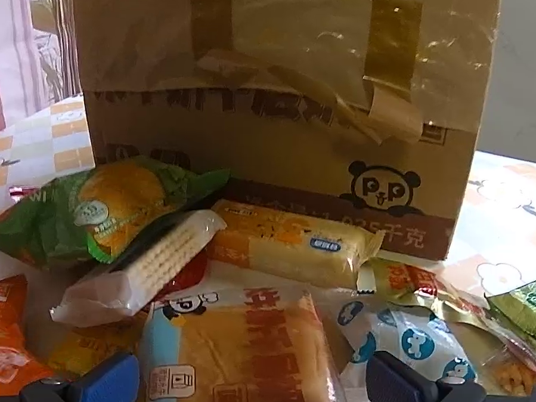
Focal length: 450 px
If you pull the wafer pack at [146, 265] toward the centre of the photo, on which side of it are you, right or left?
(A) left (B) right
(B) right
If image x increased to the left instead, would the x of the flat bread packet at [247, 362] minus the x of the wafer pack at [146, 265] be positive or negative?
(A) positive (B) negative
(B) negative
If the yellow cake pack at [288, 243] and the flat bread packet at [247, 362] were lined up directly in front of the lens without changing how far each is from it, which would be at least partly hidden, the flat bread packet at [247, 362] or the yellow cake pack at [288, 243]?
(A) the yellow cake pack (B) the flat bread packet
(A) the yellow cake pack
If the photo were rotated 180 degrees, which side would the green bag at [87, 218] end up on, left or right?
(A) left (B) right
(B) right
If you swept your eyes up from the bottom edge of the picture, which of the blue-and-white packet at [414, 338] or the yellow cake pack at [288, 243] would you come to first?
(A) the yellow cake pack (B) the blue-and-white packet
(B) the blue-and-white packet
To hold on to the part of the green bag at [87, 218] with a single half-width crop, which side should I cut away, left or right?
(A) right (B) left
(A) right
